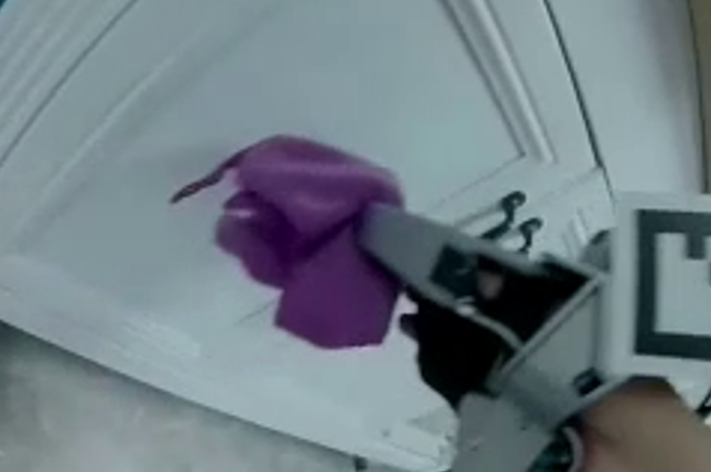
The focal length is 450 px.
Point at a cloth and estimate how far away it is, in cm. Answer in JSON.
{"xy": [288, 222], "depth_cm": 23.6}
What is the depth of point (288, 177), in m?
0.23
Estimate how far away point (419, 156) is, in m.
0.30
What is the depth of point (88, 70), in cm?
21.5
